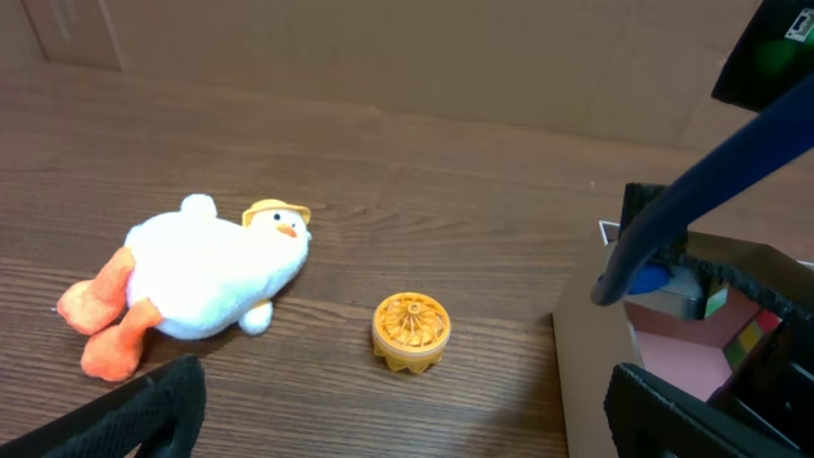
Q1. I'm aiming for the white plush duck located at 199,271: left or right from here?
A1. Left.

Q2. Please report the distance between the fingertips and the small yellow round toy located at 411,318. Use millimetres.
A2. About 182 millimetres.

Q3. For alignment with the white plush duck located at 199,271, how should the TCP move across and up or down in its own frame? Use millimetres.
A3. Left 120 millimetres / down 53 millimetres.

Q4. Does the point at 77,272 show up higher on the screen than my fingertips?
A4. Yes.

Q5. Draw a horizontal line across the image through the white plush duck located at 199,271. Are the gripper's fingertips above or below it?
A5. Below.

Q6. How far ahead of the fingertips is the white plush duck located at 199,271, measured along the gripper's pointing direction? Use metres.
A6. About 0.130 metres.

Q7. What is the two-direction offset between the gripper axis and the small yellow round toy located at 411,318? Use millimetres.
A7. Right 2 millimetres / down 102 millimetres.

